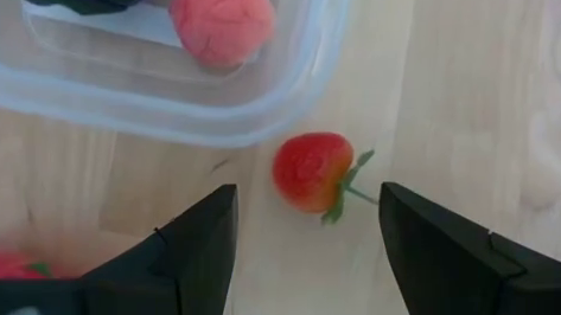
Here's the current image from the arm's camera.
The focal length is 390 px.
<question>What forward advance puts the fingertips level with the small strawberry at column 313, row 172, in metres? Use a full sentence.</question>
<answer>Looking down the gripper's axis, the fingertips are behind the small strawberry at column 313, row 172 by 0.009 meters.</answer>
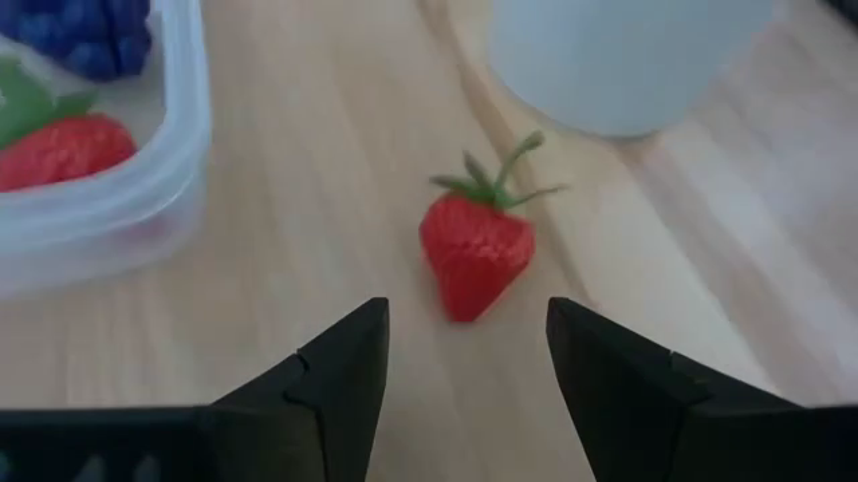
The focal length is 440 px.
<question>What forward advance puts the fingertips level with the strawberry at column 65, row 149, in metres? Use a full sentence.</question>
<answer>Looking down the gripper's axis, the fingertips are behind the strawberry at column 65, row 149 by 0.011 meters.</answer>
